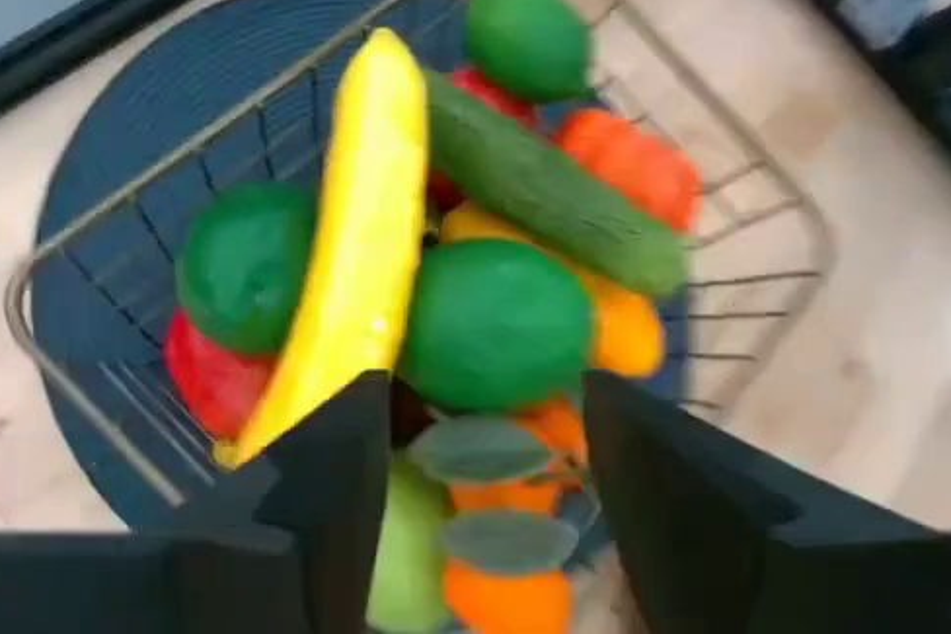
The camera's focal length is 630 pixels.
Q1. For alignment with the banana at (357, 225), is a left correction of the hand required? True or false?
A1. True.

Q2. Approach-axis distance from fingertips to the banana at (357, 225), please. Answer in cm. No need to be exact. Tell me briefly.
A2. The axial distance from the jaws to the banana at (357, 225) is 11cm.

